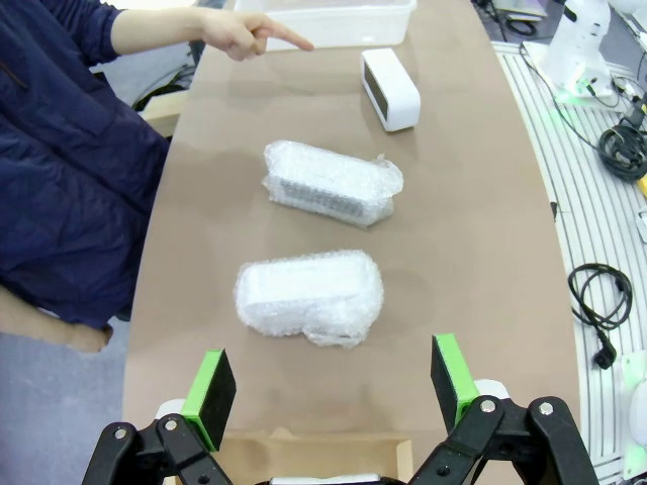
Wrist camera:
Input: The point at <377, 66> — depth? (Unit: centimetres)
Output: about 50.5 centimetres
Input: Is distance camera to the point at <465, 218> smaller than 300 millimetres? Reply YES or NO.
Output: NO
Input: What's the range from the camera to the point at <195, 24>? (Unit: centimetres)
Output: about 42.7 centimetres
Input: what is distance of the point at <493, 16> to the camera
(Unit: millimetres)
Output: about 1974 millimetres
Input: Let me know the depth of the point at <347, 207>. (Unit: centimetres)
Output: about 44.3 centimetres
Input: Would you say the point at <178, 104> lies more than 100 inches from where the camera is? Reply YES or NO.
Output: NO
